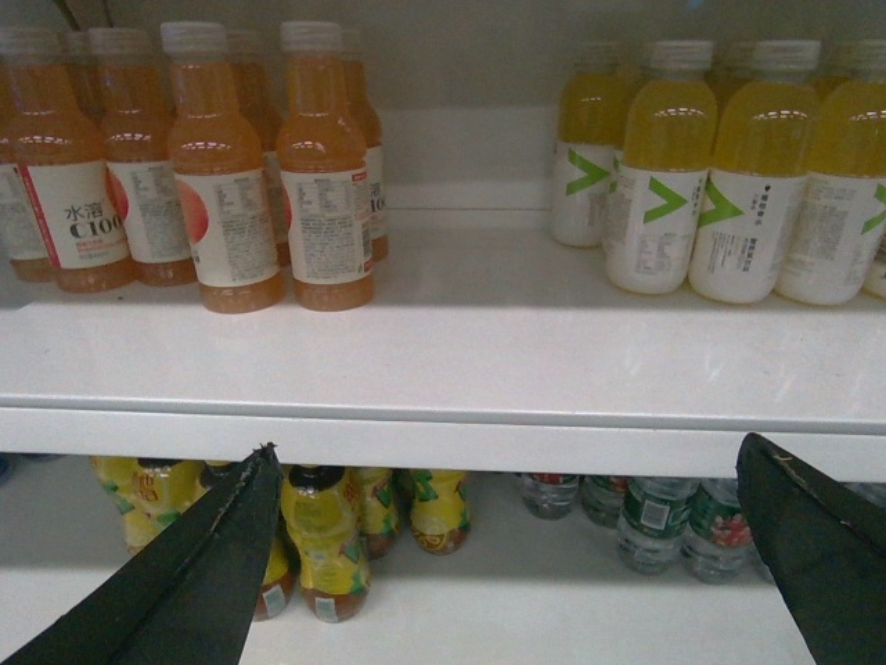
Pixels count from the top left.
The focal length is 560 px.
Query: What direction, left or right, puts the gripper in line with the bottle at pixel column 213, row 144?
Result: Left!
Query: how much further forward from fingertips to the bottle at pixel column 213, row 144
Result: About 32.4 cm along the axis.
